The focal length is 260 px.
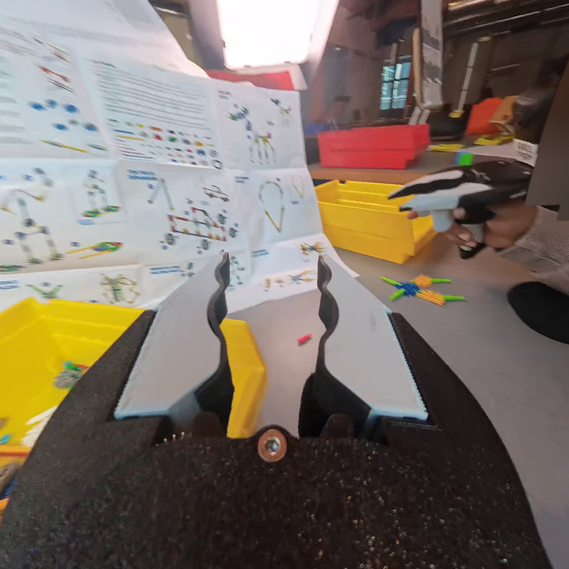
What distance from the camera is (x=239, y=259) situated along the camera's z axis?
0.479 meters

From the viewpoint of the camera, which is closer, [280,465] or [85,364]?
[280,465]

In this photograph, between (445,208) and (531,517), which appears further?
(445,208)

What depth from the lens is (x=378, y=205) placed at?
2.200 ft

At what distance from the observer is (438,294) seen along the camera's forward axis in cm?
41.0

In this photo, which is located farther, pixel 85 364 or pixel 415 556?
pixel 85 364

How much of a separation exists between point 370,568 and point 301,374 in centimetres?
27.5

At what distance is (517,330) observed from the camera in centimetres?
34.6

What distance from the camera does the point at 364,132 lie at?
2.413 feet

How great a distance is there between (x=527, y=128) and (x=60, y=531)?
46.5cm

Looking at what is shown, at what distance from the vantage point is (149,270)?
1.279 feet

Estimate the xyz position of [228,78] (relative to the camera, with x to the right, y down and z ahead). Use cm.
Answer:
(-10.7, -39.3, 48.1)

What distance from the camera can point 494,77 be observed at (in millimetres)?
4542

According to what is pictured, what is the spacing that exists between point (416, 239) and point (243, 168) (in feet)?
1.152

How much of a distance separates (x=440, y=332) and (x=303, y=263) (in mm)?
266

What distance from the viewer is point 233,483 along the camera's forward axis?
1.83 inches

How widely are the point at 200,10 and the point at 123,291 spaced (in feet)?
1.711

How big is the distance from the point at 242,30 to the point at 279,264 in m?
0.508

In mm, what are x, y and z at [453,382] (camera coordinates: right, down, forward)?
(46, 27, 71)

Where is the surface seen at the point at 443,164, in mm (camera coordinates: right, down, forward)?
(470, -359, 773)

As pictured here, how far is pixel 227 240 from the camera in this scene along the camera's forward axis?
1.484 feet
